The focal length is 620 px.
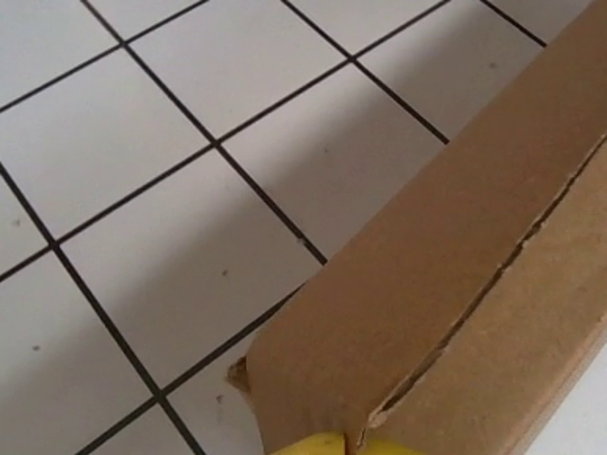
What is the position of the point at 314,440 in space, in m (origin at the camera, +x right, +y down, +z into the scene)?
(0.002, 0.030, 0.088)

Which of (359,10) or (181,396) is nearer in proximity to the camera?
(181,396)

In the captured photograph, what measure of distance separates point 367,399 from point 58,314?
0.242 metres

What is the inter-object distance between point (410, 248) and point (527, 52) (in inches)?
11.67

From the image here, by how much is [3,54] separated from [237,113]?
0.505 feet

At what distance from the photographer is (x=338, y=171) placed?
33.6cm

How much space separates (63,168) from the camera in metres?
0.345

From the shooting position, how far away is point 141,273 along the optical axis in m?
0.311

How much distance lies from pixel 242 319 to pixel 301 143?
0.107 m

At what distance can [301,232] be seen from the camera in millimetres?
319

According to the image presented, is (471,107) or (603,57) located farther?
(471,107)

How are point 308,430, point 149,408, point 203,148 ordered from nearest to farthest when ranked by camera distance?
1. point 308,430
2. point 149,408
3. point 203,148

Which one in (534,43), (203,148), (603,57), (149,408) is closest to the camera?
(603,57)

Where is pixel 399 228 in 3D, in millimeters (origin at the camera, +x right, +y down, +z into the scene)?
(21, 0, 132)

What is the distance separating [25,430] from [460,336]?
0.236 m

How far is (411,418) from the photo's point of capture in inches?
3.84

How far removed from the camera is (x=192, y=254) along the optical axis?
31.5cm

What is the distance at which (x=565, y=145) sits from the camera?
13.4cm

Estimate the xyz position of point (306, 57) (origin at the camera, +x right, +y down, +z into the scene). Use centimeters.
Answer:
(0.2, -10.3, 37.9)

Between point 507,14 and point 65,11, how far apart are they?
283mm

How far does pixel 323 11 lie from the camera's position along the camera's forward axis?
0.398 metres

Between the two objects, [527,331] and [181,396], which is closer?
[527,331]

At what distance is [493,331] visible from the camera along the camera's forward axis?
0.109 metres
